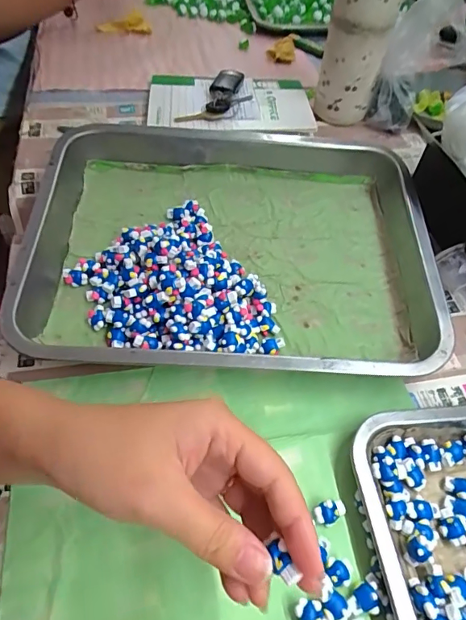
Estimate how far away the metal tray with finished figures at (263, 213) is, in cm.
41.7
